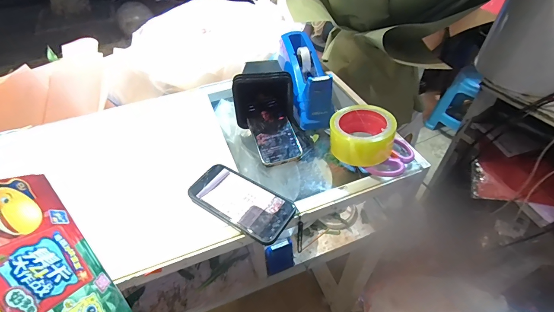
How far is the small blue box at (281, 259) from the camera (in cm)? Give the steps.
Edges: (276, 242), (281, 271)
Physical size across the view ≈ 5.2 cm
Apparent size = √((281 − 276)² + (271 − 242)²) = 29 px
Focal length ≈ 290 px
Distance = focal length × physical size / apparent size = 290 × 5.2 / 29 = 52.0 cm
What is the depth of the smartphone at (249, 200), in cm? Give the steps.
Edges: (199, 177), (285, 228)
Physical size across the view ≈ 15.0 cm
Apparent size = √((285 − 199)² + (228 − 177)²) = 100 px
Distance = focal length × physical size / apparent size = 290 × 15.0 / 100 = 43.5 cm
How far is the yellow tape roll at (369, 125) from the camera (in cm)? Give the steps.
Edges: (329, 126), (397, 126)
Physical size across the view ≈ 11.5 cm
Apparent size = 397 − 329 = 68 px
Distance = focal length × physical size / apparent size = 290 × 11.5 / 68 = 49.0 cm
